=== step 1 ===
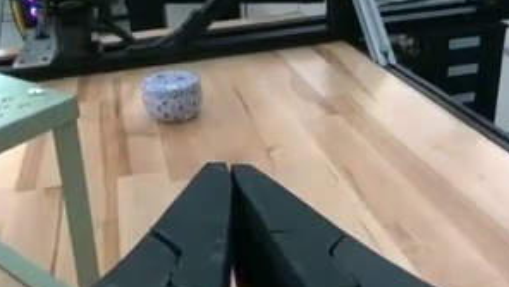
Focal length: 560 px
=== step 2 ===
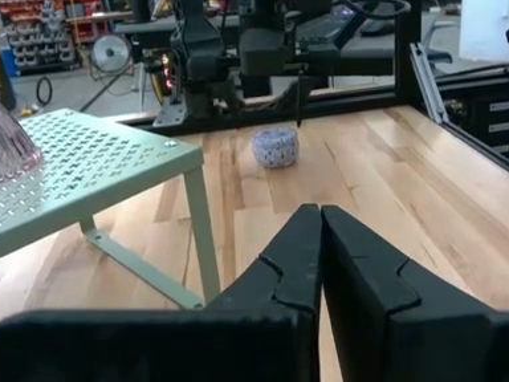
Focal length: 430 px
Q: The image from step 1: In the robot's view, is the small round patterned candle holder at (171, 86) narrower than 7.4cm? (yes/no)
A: yes
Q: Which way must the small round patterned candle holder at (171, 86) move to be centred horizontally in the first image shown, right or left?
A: right
